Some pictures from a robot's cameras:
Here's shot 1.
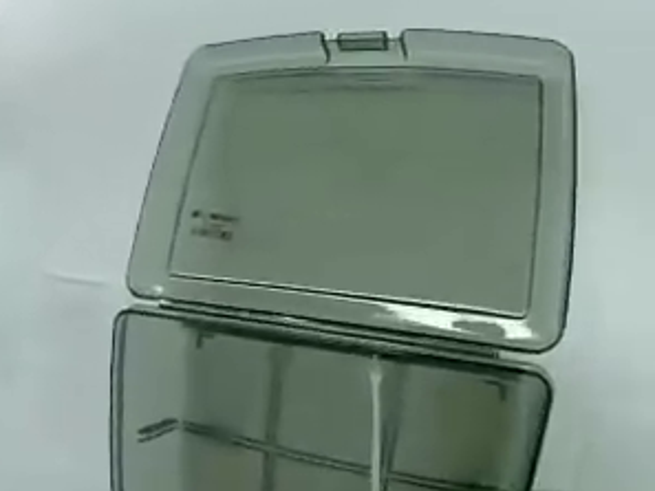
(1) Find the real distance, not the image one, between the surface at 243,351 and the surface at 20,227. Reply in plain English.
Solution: The distance from the surface at 243,351 to the surface at 20,227 is 0.200 metres.
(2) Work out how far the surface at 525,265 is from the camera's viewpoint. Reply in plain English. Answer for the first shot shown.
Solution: The surface at 525,265 appears at a camera distance of 0.148 metres.
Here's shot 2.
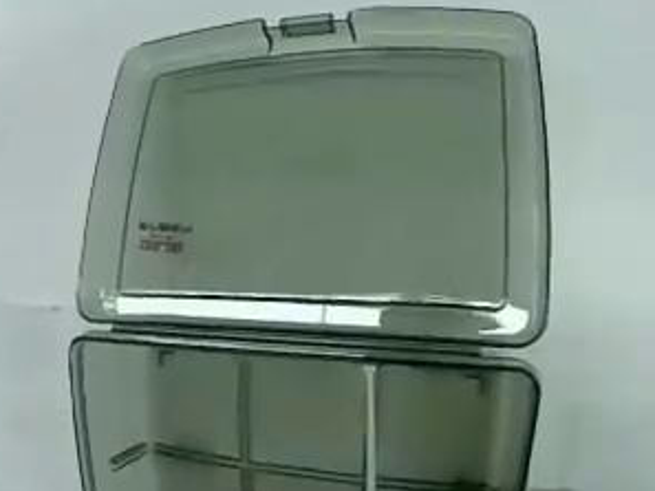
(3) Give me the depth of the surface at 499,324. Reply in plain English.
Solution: The surface at 499,324 has a depth from the camera of 0.129 metres.
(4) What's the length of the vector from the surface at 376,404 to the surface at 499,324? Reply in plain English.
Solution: From the surface at 376,404 to the surface at 499,324 it is 0.064 metres.
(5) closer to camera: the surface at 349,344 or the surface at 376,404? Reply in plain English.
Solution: Comparing the surface at 349,344 with the surface at 376,404, the nearer to the camera is the surface at 349,344.
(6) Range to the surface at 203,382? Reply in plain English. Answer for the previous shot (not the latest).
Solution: The depth of the surface at 203,382 is 0.207 metres.
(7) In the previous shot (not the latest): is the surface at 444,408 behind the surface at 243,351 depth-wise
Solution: No.
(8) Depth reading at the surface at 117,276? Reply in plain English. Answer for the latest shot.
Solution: The distance from the camera to the surface at 117,276 is 0.167 metres.
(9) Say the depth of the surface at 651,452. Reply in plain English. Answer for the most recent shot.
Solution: The picture puts the surface at 651,452 at a depth of 0.142 metres.
